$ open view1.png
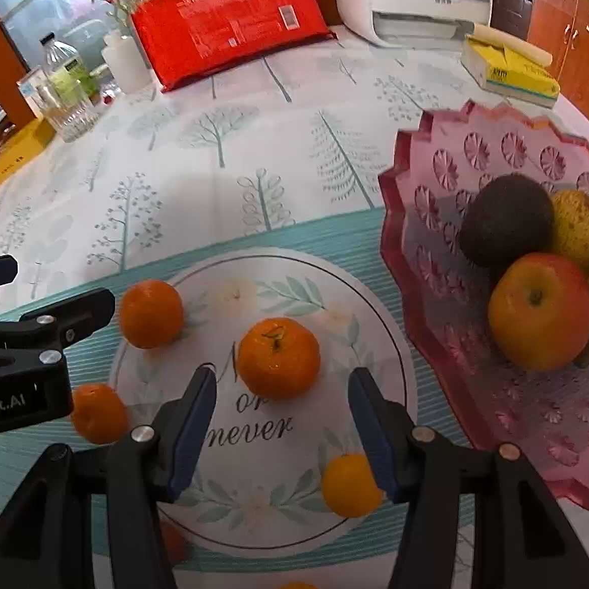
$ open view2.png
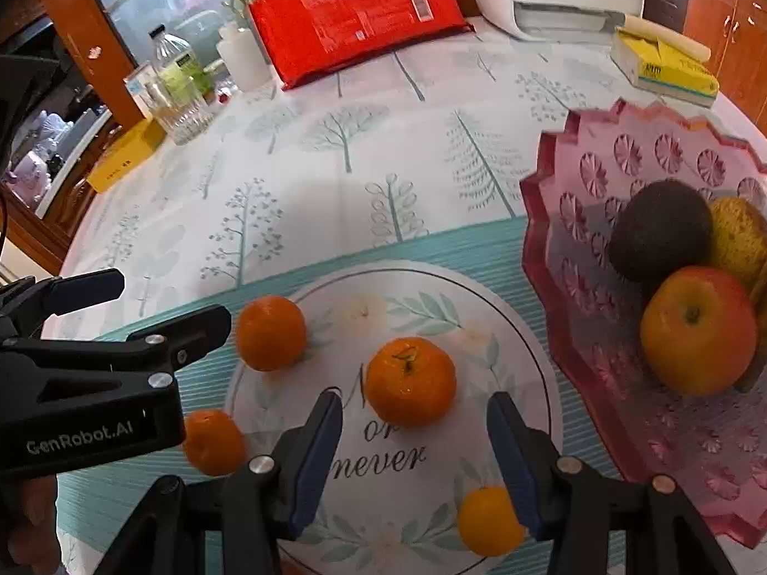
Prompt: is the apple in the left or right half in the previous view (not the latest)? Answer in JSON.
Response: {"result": "right"}

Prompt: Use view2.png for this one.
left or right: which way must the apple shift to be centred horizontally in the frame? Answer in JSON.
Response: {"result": "left"}

